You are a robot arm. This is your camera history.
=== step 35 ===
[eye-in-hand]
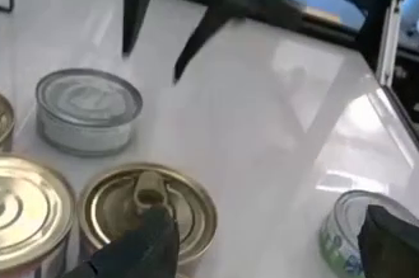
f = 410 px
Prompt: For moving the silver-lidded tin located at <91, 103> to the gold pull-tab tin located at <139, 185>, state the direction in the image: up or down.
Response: down

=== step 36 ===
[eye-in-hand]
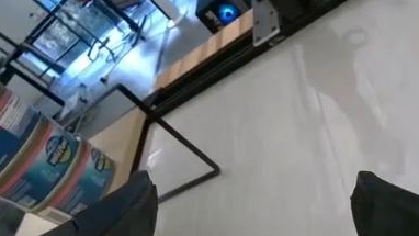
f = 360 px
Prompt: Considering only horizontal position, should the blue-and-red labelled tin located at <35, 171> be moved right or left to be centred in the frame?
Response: right

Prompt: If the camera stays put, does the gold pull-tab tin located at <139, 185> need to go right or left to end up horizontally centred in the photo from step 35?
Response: right

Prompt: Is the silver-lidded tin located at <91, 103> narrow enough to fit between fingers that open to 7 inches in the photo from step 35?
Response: yep

